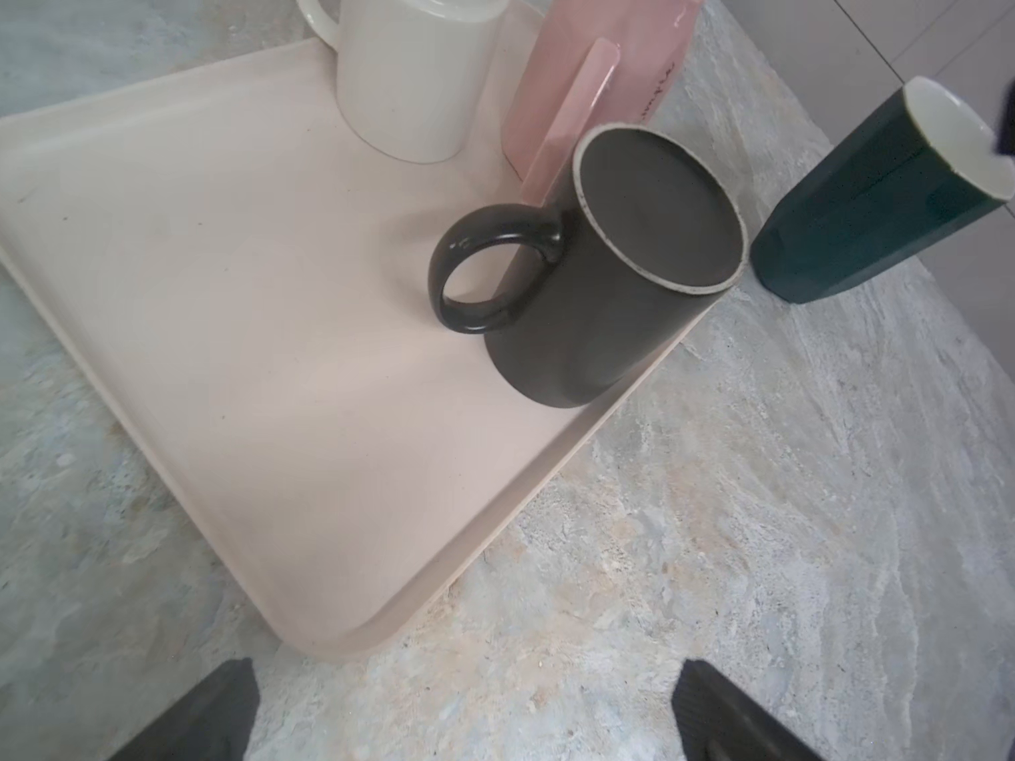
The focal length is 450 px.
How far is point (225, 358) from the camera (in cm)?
19.9
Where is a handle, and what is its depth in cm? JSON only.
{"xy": [511, 223], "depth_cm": 17.2}
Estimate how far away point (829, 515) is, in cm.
28.4
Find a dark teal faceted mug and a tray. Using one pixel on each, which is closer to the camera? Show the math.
Dark teal faceted mug: pixel (916, 176), depth ≈ 24.4 cm
Tray: pixel (209, 237), depth ≈ 21.5 cm
Compare the depths: 21.5 < 24.4
Closer: tray
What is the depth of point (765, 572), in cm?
25.3
